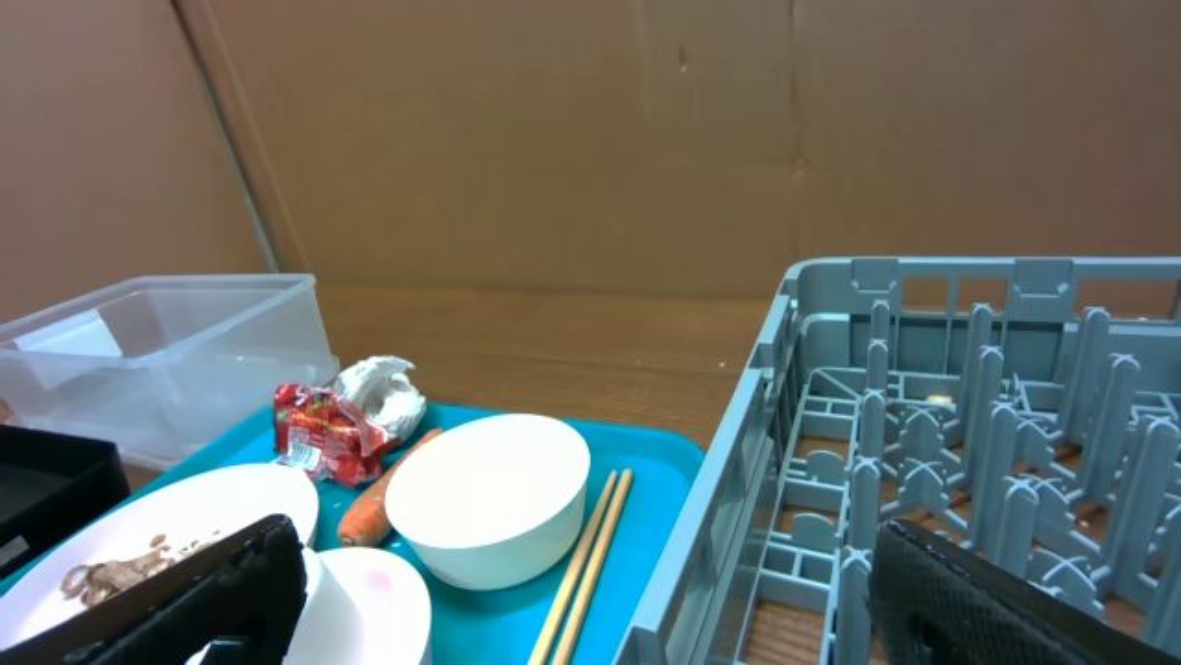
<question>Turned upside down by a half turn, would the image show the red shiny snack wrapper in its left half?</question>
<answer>no</answer>
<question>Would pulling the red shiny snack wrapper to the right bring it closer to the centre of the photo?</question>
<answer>yes</answer>
